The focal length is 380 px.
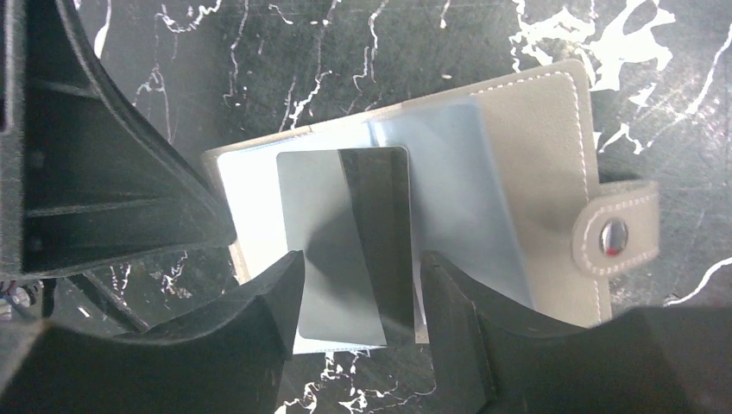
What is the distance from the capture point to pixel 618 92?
0.115 meters

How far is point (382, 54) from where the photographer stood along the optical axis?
0.468ft

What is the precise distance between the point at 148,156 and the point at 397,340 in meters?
0.123

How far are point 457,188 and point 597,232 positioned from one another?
0.047 meters

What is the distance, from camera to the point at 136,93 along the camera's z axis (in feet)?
0.677

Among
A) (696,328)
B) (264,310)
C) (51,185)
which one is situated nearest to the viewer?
(696,328)

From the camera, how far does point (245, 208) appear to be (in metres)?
0.184

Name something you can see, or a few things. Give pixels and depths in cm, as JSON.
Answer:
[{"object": "card holder", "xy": [535, 172], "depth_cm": 12.7}, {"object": "credit card", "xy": [345, 233], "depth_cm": 15.4}]

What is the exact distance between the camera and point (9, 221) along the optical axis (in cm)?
11.0

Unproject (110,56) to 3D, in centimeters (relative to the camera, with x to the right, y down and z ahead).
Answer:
(-14.4, -8.7, 20.7)

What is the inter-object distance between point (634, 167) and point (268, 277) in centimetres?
12.0

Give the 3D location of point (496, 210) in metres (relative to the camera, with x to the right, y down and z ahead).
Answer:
(0.047, 0.000, 0.134)

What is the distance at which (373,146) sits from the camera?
14.8 centimetres

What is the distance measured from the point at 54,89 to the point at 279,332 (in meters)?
0.099

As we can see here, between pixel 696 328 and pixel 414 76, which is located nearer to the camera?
pixel 696 328

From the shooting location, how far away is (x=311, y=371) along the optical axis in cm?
20.8

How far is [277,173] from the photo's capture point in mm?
170

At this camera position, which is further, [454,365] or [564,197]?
[564,197]
